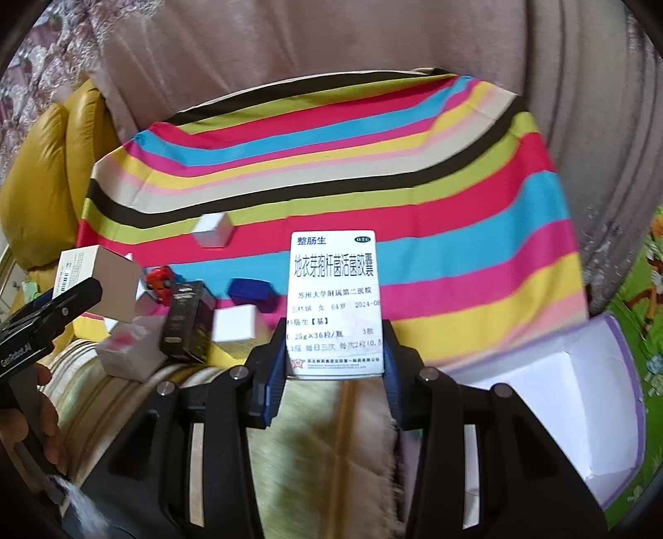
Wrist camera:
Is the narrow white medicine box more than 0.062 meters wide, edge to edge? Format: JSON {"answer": false}
